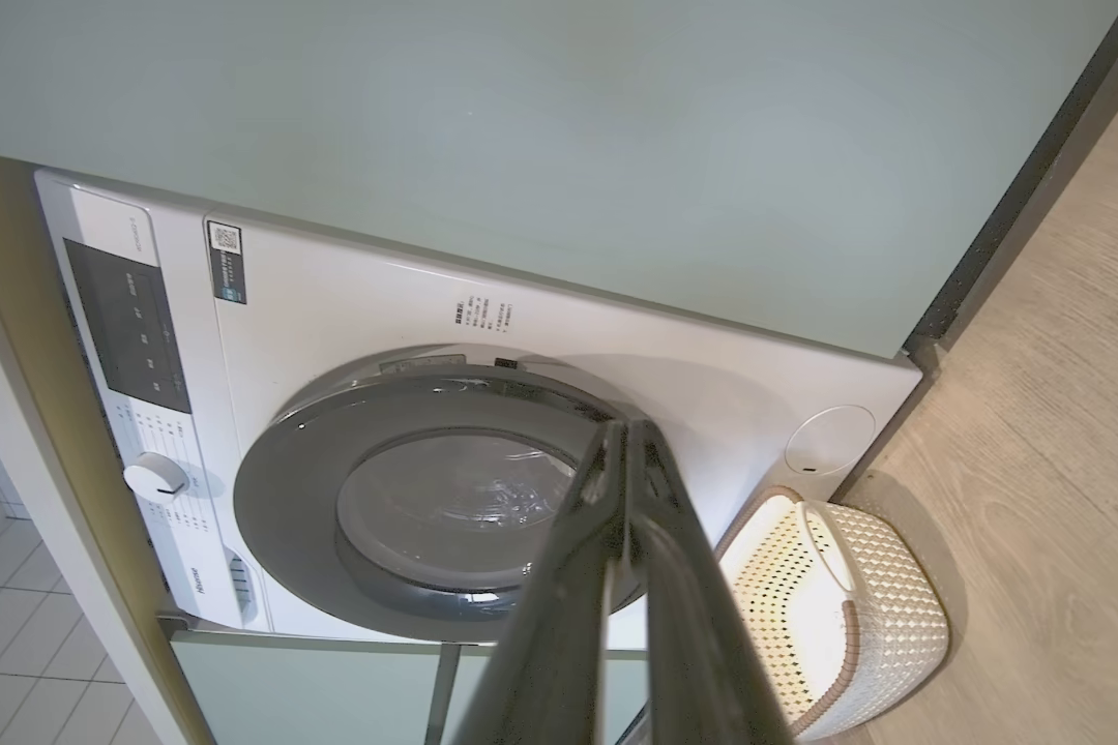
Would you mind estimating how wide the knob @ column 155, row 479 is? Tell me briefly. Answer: It measures about 0.05 m.
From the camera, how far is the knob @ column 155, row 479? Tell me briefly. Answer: Depth: 0.49 m.
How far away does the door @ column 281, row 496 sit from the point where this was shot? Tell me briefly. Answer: Somewhere near 0.51 m.
